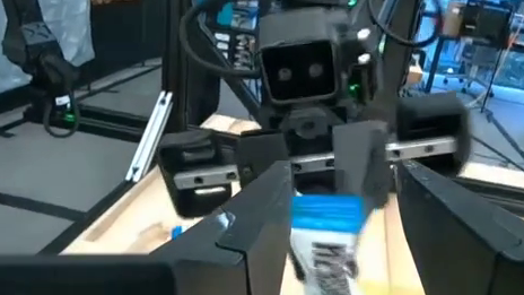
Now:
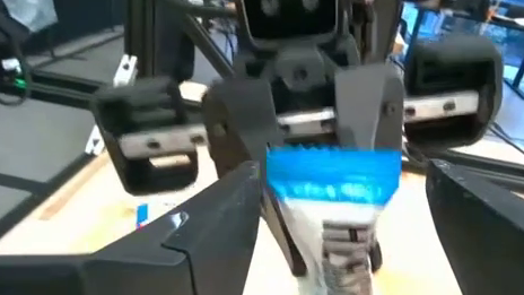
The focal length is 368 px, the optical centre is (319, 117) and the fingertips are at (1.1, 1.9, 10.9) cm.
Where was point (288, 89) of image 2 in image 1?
[299, 137]
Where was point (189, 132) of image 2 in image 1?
[225, 171]
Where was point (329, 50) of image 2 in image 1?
[331, 105]
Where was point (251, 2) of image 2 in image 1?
[271, 73]
